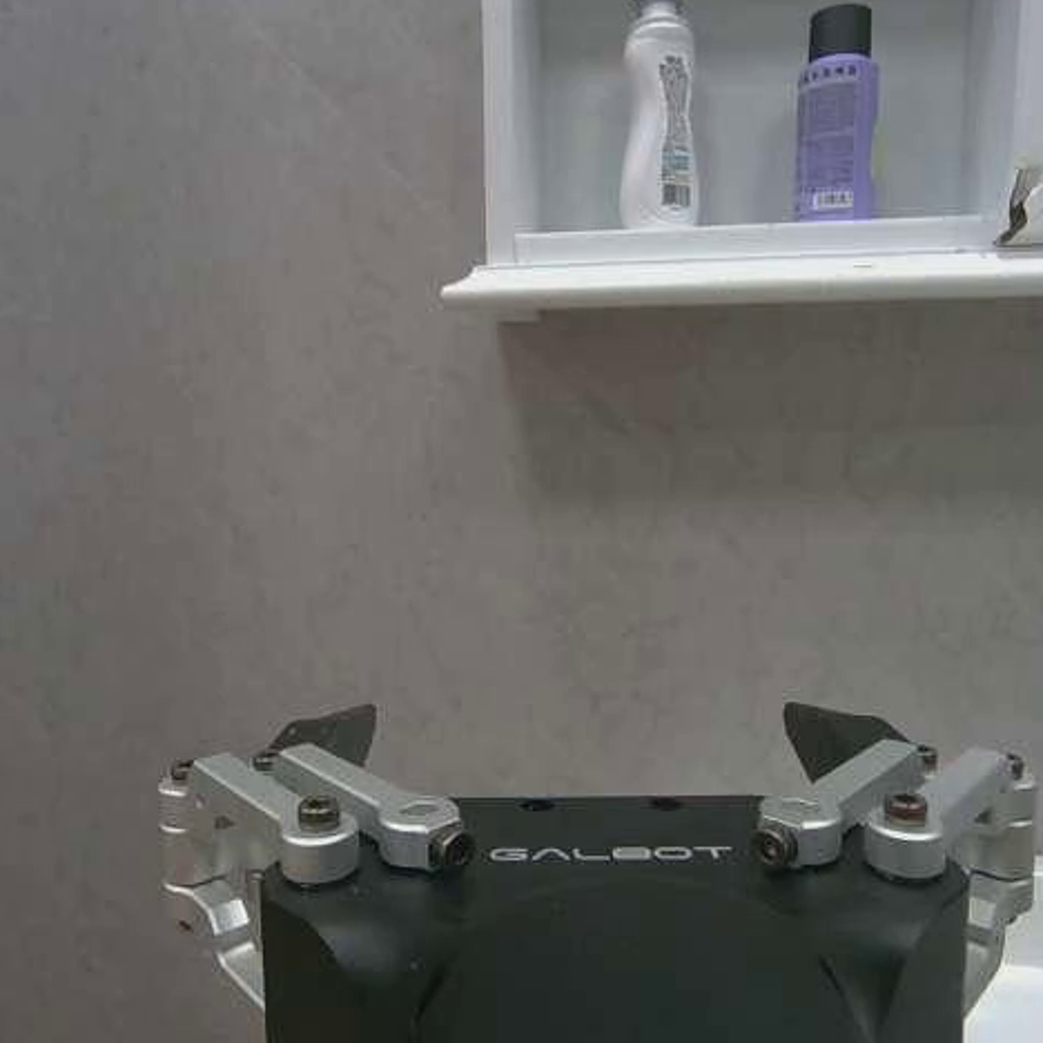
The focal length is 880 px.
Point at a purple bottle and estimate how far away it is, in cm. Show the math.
Location: (836, 83)
Edges: (798, 111), (876, 113)
Size in the image = sqrt((876 - 798)**2 + (113 - 111)**2) = 78 px
Actual size ~ 4.1 cm
Distance = focal length * actual size / size in the image = 880 * 4.1 / 78 = 46.3 cm
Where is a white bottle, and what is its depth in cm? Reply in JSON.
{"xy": [658, 179], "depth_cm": 49.3}
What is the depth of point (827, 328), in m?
0.56
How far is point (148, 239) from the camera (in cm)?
63.5
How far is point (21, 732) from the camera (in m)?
0.71
